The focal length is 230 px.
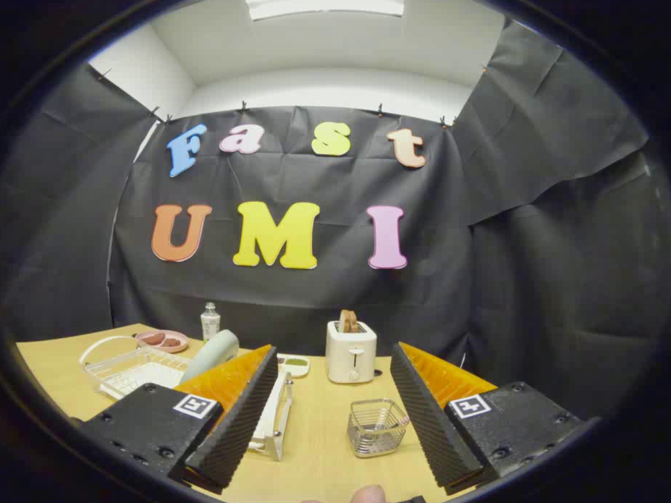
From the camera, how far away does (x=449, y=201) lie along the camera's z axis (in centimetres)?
90.9

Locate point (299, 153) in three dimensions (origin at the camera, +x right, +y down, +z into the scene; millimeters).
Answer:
(-159, -493, 933)

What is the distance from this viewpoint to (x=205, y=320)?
58.6cm

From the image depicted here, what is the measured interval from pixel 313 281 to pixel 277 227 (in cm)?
27.5

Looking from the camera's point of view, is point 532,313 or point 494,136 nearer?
point 532,313

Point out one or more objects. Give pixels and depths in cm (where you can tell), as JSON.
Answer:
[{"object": "white wire drainer", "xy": [132, 368]}, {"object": "pale green tumbler", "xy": [208, 354]}, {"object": "little green-filled dish", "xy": [294, 364], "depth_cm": 63.8}, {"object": "white plate", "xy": [271, 418], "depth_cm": 31.7}, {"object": "small wire basket", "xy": [377, 426]}, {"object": "wooden table", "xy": [317, 454]}]

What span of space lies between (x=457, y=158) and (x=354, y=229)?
0.653 meters

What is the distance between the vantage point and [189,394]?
0.062m

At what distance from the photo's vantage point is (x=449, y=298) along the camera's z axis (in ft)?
2.781

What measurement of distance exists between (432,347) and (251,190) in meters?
1.057

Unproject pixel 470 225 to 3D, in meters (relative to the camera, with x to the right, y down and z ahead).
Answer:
(0.573, -0.131, 0.866)

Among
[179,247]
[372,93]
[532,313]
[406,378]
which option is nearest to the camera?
[406,378]

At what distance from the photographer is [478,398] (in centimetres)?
5.8

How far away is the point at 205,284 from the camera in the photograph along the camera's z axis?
2.728 ft

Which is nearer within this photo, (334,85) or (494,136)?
(494,136)

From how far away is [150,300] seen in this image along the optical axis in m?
0.789

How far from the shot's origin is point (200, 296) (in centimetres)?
82.1

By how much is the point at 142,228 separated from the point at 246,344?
794 millimetres
